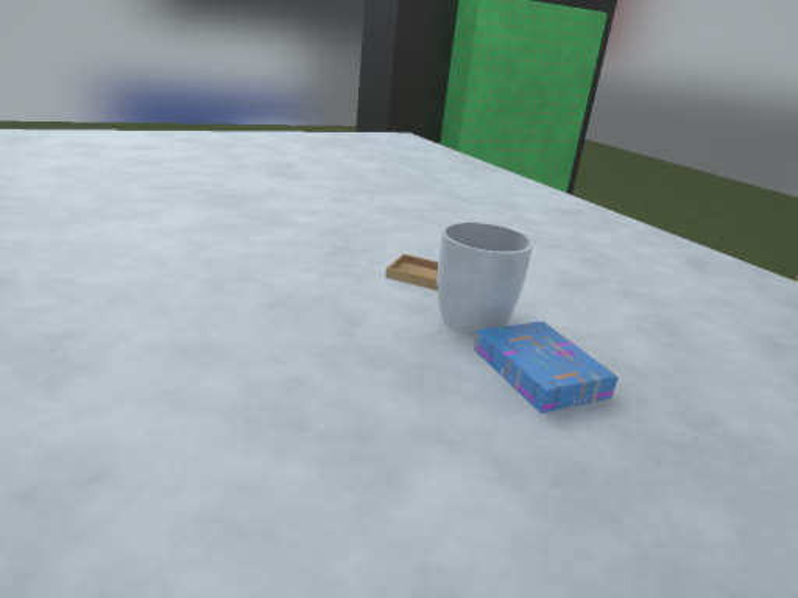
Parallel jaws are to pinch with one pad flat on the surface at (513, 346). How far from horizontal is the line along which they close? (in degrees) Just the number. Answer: 90
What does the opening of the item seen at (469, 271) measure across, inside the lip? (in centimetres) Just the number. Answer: 6.6
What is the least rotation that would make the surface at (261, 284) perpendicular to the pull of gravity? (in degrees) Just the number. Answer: 0
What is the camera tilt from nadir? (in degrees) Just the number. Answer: 65
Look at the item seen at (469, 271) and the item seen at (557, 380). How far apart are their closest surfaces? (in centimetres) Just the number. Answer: 1.2
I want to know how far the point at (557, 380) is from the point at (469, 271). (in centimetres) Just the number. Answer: 10.4
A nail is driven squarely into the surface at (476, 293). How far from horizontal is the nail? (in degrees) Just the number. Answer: 5
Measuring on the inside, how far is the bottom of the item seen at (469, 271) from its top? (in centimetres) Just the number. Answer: 6.7
